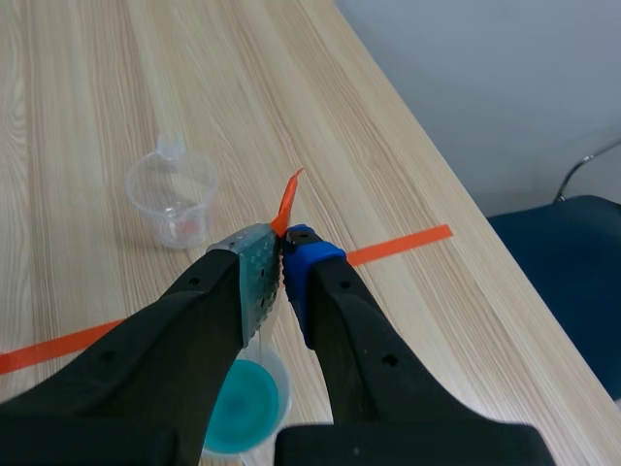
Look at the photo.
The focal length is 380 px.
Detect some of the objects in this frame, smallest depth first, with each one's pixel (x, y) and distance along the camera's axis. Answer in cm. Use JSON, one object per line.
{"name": "clear plastic cup", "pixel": [253, 402], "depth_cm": 36.6}
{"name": "orange tape strip", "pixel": [68, 344], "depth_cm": 38.1}
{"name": "clear plastic cup", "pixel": [174, 186], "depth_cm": 44.9}
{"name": "orange tape strip", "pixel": [393, 247], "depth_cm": 49.3}
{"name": "dark blue chair", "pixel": [570, 250], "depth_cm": 82.0}

